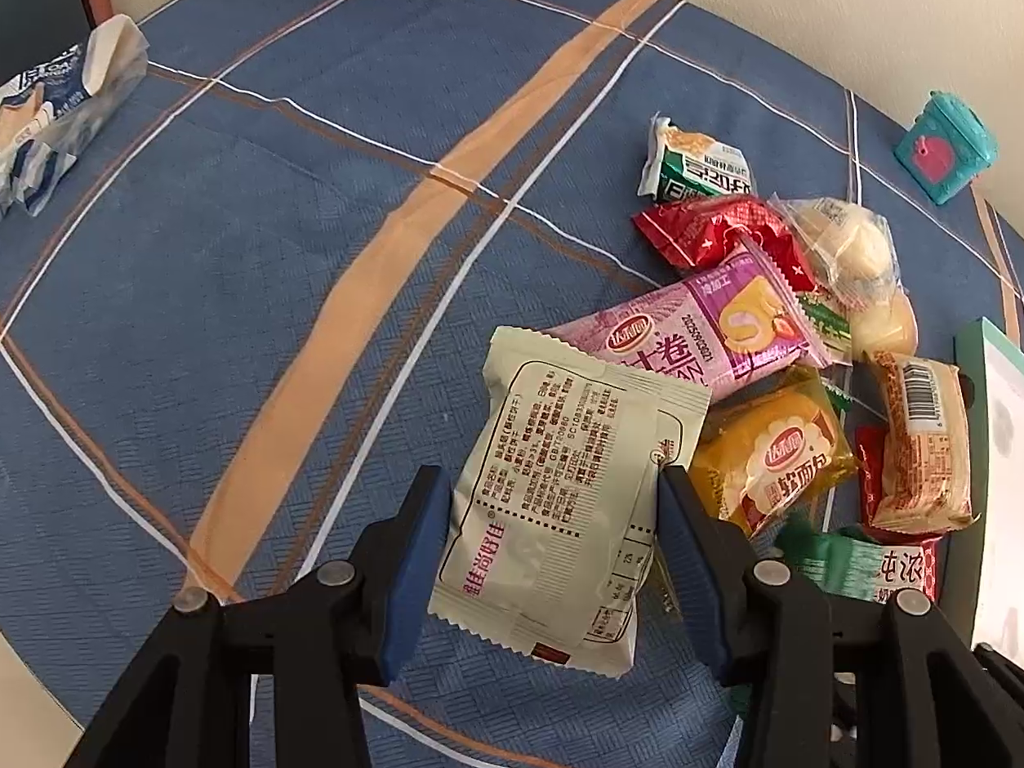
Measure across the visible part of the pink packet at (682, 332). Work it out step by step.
Real size ≈ 4.7 cm
Endpoints: (661, 287), (715, 400)
Apparent size = sqrt((715 - 661)^2 + (400 - 287)^2) = 125 px
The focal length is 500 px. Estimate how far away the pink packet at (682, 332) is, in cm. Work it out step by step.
Distance from the camera = focal length * real size / apparent size = 500 * 4.7 / 125 = 18.8 cm
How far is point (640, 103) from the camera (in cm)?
29.8
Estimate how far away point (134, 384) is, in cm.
16.0
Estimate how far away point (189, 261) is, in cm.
18.9
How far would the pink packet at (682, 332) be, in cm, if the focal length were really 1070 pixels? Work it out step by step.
Distance from the camera = focal length * real size / apparent size = 1070 * 4.7 / 125 = 40.2 cm
